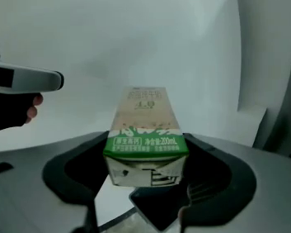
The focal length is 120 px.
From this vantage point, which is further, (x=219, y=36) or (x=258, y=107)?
(x=258, y=107)

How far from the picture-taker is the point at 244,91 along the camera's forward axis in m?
0.420

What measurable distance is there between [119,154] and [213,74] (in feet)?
1.598

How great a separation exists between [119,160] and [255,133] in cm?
55.9

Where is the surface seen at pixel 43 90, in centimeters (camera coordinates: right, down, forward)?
(-11.6, -2.1, 11.8)

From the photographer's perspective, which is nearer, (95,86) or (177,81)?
(95,86)

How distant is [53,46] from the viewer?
18.3cm

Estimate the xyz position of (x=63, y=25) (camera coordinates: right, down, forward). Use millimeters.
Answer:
(-167, -162, 173)

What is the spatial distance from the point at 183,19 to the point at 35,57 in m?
0.417

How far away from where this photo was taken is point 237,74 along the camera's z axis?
1.152ft

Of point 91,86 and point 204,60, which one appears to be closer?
point 91,86

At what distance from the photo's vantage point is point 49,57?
19.0cm

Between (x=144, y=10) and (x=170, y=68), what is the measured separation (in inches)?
7.35

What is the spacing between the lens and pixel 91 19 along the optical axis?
19.3cm

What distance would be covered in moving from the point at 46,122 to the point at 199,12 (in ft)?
1.809

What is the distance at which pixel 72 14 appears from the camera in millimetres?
170

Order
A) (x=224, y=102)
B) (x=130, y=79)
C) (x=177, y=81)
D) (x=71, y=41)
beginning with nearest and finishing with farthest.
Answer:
1. (x=71, y=41)
2. (x=130, y=79)
3. (x=177, y=81)
4. (x=224, y=102)

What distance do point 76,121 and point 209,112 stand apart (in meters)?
0.542

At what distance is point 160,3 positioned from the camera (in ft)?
0.807

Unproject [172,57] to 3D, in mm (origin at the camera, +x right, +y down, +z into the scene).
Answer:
(85, -177, 346)

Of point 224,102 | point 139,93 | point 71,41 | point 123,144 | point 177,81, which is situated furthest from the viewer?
point 224,102

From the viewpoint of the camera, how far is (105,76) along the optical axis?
0.269 meters

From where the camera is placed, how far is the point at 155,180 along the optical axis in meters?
0.087
